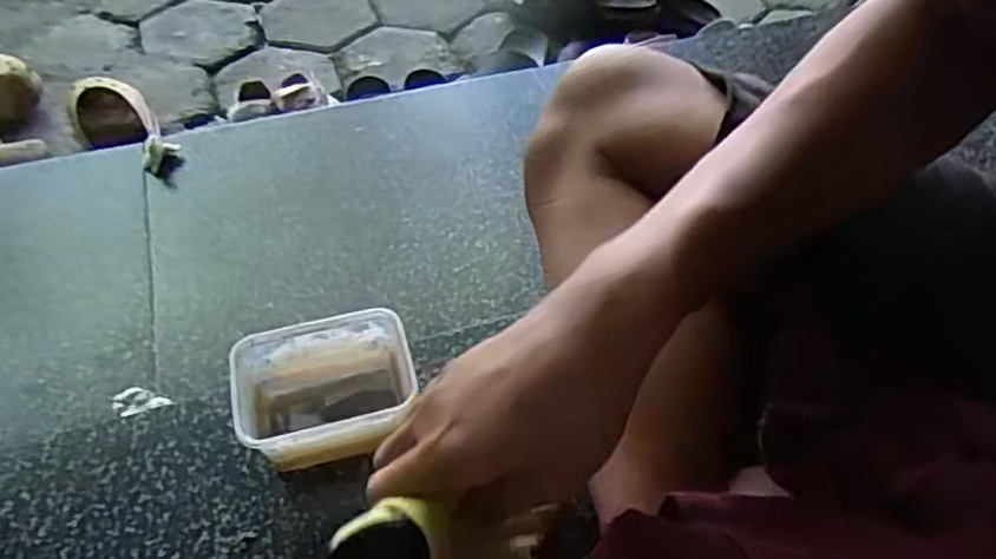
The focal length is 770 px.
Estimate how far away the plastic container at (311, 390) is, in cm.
48.3
